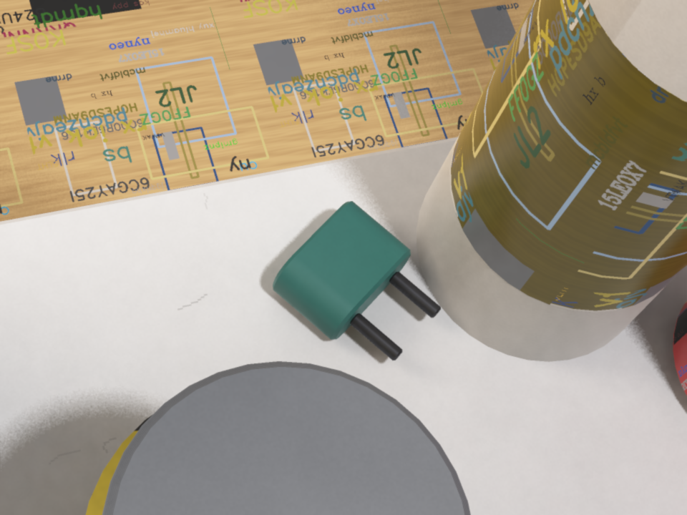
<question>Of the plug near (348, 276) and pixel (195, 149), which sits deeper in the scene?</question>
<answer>pixel (195, 149)</answer>
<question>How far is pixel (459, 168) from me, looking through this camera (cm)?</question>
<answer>44.2</answer>
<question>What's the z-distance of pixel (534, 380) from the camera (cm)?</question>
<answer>47.5</answer>
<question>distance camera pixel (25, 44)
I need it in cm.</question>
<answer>123.5</answer>
